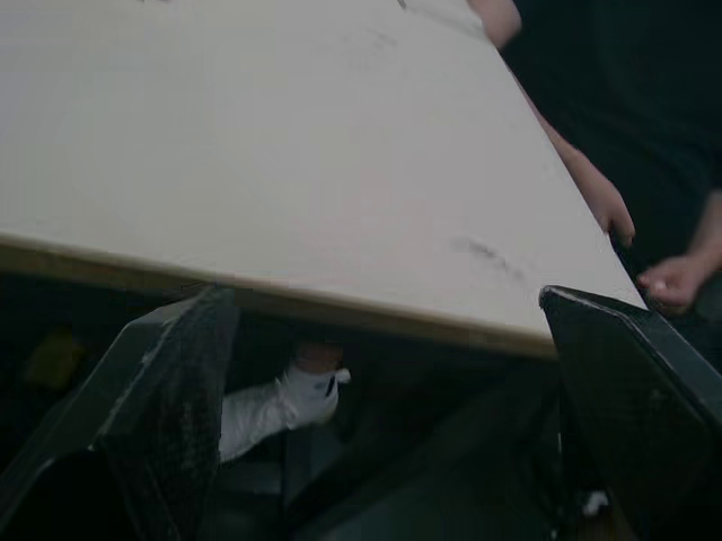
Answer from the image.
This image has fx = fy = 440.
| camera depth of the point at [203, 312] | 8.4 cm |
| camera depth of the point at [297, 254] | 18.5 cm |
| camera depth of the point at [609, 476] | 7.7 cm |
| camera depth of the point at [272, 296] | 17.4 cm |
| camera depth of the point at [319, 55] | 33.8 cm |
| camera depth of the point at [701, 222] | 76.9 cm |
